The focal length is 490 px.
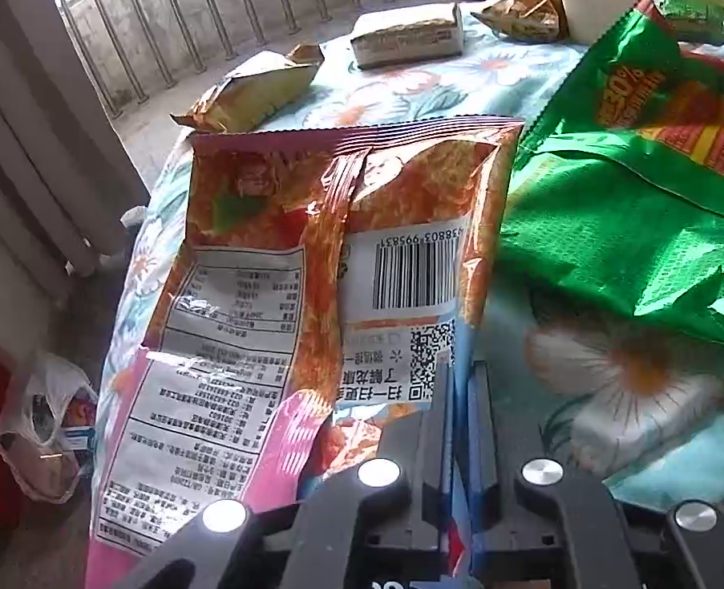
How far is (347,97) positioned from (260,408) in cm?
19.8

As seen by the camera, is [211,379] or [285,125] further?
[285,125]

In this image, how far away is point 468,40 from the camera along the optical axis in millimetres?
309

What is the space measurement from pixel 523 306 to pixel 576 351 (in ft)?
0.080

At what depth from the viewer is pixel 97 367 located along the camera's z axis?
97.6cm

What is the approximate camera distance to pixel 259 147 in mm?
197

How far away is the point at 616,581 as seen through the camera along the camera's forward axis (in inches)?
1.95

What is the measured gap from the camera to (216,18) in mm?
1817

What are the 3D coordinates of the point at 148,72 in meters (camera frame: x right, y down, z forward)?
(-1.006, -0.948, 1.913)

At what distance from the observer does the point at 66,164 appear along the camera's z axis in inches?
38.64

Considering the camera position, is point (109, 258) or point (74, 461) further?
point (109, 258)

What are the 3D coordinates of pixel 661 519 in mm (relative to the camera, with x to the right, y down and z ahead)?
(46, 38, 63)

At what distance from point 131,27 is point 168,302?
213.5cm

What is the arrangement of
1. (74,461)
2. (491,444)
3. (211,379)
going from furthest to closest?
1. (74,461)
2. (211,379)
3. (491,444)

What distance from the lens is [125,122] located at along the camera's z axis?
6.177 ft

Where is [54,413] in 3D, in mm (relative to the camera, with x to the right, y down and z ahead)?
(-588, 227, 777)

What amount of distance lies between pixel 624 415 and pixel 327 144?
5.66 inches

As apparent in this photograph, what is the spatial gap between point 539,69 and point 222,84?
206 mm

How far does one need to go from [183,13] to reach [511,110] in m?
2.076

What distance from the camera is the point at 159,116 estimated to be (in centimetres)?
176.9

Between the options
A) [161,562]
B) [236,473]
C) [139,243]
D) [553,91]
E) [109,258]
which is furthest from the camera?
[109,258]

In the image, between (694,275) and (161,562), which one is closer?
(161,562)

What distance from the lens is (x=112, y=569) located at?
12.9 cm
